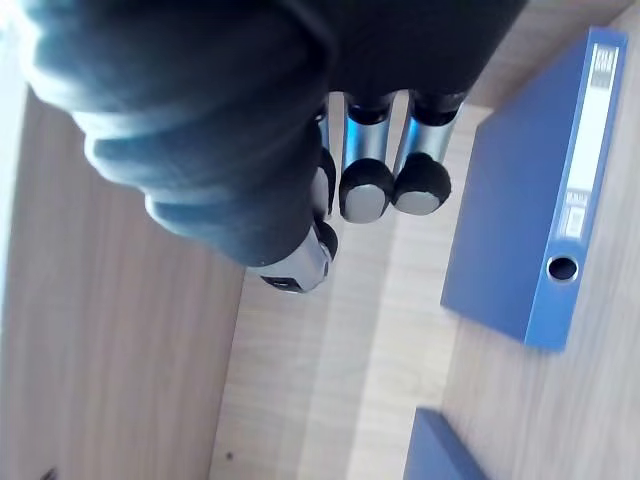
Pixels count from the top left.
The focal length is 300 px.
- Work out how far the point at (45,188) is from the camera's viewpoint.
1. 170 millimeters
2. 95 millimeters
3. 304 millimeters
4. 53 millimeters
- 1
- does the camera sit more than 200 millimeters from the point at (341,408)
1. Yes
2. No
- 1
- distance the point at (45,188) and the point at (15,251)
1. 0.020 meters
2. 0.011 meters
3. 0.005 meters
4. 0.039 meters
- 4
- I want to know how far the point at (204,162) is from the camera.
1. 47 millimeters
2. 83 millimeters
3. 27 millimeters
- 1
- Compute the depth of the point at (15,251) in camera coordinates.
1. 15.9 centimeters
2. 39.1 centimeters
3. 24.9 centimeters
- 1
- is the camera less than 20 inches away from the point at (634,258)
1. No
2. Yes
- 2
